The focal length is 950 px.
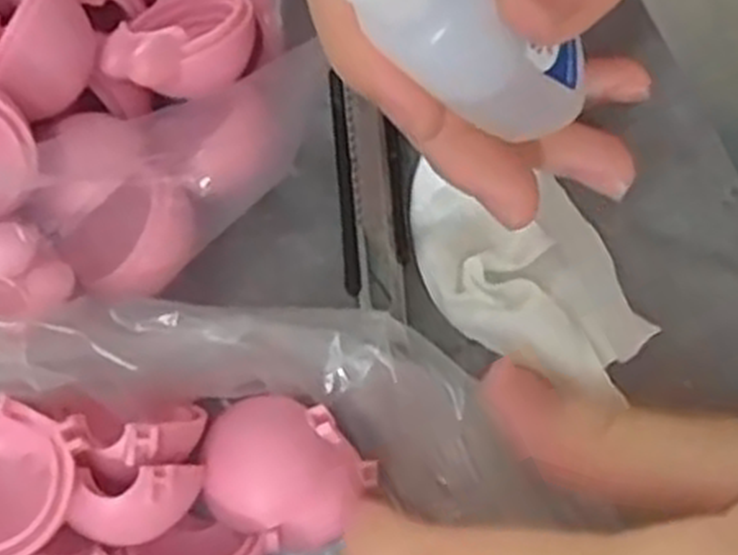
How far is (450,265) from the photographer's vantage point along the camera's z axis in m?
0.216

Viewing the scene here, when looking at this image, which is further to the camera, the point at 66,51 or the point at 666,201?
the point at 666,201

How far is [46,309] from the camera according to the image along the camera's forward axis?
0.595ft

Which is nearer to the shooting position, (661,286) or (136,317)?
(136,317)

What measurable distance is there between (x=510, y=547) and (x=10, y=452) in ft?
0.304

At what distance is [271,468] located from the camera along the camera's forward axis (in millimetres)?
193

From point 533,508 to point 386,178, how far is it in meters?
0.081

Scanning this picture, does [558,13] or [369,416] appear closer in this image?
[558,13]

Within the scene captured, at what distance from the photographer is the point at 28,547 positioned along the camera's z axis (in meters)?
0.162

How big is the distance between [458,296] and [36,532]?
3.91 inches

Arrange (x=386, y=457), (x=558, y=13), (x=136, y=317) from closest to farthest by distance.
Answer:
(x=558, y=13), (x=136, y=317), (x=386, y=457)

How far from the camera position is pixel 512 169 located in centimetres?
19.2

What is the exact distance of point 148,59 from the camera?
0.647 ft

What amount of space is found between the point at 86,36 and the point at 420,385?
0.098 m

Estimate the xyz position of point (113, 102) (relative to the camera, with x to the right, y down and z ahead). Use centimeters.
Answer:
(-5.4, -3.7, 20.7)

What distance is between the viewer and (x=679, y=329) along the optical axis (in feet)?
0.713

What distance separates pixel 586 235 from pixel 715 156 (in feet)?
0.125

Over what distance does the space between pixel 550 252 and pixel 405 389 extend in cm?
4.6

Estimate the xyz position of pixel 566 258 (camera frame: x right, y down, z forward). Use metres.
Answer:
(0.045, -0.004, 0.216)

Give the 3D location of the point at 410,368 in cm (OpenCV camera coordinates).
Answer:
(0.9, 1.9, 20.2)

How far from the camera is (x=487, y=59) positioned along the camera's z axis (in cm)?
16.4

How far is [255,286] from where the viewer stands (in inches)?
8.73

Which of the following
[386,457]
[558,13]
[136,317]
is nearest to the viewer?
[558,13]
